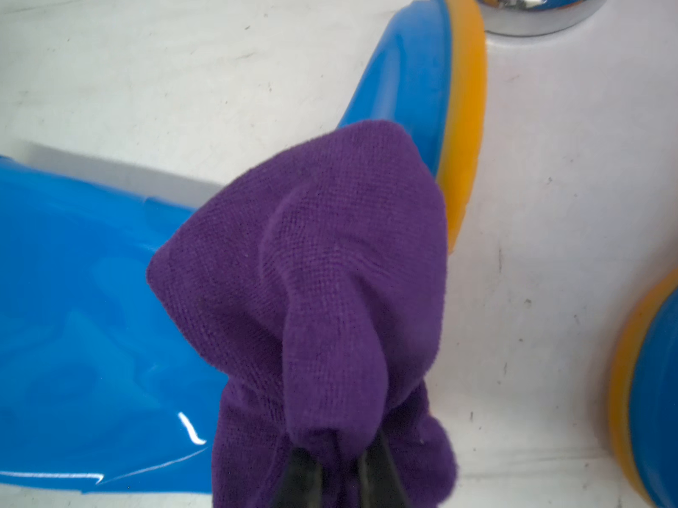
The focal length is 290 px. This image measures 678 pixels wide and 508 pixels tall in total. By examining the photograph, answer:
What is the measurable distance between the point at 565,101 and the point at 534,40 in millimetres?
48

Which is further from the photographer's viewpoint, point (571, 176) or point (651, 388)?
point (571, 176)

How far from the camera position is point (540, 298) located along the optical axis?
168 mm

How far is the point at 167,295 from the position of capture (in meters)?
0.083

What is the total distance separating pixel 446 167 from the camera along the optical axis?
9.8 cm

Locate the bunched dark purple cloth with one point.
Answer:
(317, 273)

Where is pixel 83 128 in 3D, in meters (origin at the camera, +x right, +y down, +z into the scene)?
(-0.178, -0.082, 0.198)

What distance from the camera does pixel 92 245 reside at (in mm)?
157

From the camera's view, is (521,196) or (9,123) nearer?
(521,196)

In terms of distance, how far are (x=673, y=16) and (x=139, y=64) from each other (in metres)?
0.380

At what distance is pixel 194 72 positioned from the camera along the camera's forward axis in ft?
0.667

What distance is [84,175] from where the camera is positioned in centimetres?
19.1

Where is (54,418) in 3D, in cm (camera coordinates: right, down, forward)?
(-14.6, 7.9, 14.7)

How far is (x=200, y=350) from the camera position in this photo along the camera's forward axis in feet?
0.269

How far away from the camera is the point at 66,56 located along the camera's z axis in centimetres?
20.9

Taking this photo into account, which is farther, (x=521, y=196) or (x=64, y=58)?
(x=64, y=58)

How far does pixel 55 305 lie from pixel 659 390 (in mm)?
310

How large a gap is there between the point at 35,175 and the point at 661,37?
0.405 m
